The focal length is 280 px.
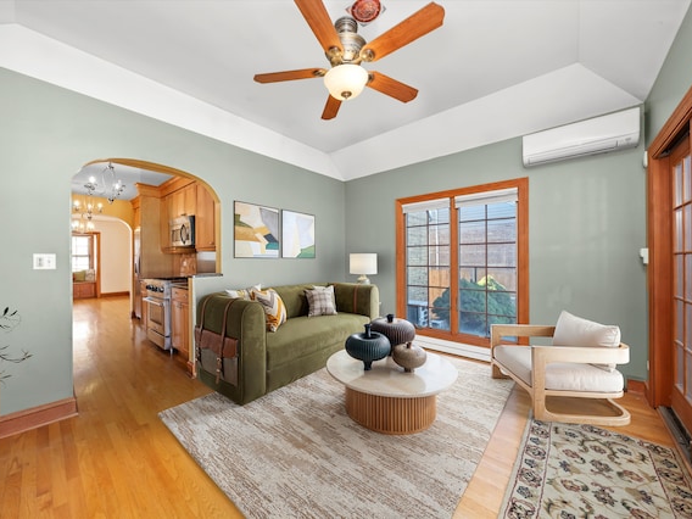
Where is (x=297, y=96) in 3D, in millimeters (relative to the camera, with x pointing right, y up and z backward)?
(-506, 1668, -2871)

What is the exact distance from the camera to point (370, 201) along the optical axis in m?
4.52

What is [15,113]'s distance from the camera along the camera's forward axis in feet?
6.30

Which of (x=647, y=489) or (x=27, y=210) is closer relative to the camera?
(x=647, y=489)

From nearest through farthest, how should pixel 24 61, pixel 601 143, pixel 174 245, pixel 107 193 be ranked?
pixel 24 61 < pixel 601 143 < pixel 174 245 < pixel 107 193

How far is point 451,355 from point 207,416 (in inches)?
113

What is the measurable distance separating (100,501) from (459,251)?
3.86 meters

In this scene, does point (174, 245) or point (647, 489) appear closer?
point (647, 489)

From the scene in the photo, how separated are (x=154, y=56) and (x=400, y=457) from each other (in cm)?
352

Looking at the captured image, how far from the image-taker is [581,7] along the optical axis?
6.43 ft

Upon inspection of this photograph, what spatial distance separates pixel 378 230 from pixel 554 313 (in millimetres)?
2389

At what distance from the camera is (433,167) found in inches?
153

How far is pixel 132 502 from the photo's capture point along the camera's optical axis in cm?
139

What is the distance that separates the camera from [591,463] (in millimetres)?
1761

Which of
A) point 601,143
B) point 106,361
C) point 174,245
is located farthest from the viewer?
point 174,245

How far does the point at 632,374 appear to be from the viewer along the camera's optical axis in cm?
271

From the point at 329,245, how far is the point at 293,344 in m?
2.20

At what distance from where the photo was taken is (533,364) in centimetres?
218

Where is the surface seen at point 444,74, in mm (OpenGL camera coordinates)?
(878, 1682, -2627)

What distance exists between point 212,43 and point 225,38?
0.43 ft

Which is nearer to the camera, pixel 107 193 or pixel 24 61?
pixel 24 61

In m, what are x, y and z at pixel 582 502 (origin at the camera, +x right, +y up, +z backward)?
(1.18, -1.22, -1.49)

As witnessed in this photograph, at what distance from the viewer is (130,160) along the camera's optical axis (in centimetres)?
250
